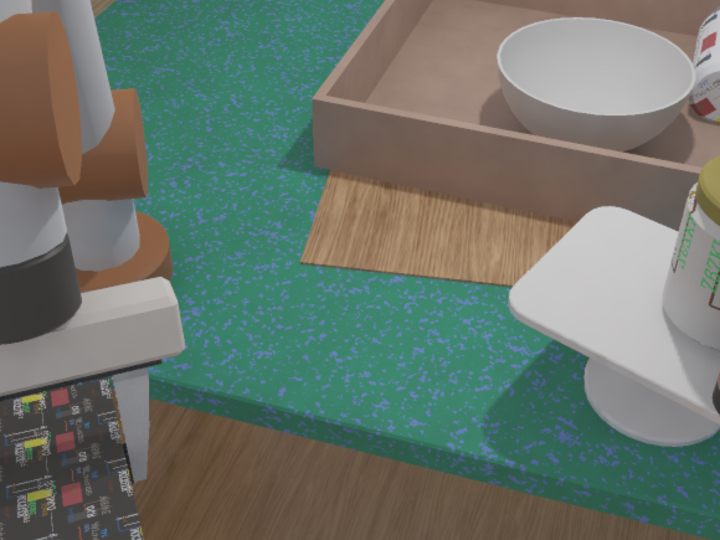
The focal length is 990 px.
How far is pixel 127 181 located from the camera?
72.2 centimetres

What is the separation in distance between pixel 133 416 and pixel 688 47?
83.1 centimetres

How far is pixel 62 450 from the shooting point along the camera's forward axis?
0.55m

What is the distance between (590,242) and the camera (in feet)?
2.39

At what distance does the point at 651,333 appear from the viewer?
0.66m

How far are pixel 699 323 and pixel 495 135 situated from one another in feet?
0.93

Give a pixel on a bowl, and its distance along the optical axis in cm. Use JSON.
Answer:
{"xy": [594, 81], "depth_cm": 102.1}

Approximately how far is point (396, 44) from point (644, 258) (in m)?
0.48

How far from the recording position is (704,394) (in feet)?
2.02

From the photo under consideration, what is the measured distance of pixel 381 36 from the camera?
1030 mm

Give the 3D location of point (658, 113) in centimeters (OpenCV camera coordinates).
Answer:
(26.6, -14.0, 87.8)

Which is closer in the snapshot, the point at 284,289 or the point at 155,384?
the point at 155,384

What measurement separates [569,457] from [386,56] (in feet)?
1.75

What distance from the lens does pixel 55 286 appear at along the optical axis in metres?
0.49

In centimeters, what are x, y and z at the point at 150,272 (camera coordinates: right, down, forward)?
(-16.4, 0.2, 78.6)

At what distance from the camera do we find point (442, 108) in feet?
3.34

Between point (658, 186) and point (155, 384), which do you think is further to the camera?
point (658, 186)
